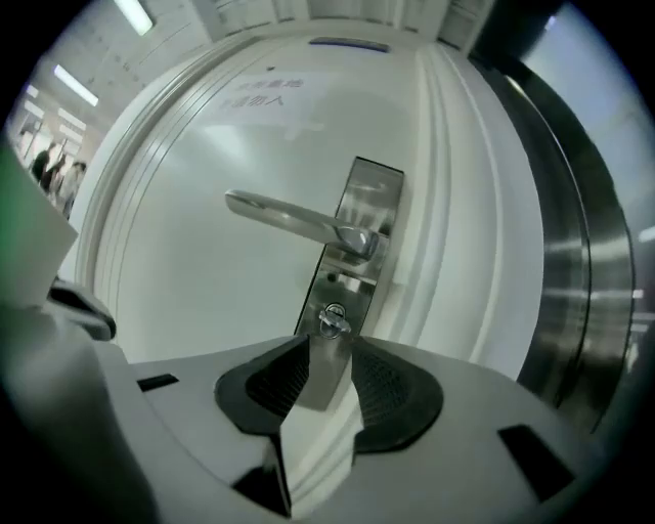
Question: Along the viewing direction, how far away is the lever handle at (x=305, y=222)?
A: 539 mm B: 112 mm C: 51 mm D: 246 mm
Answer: B

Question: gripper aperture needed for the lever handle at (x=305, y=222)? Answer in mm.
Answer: 22 mm

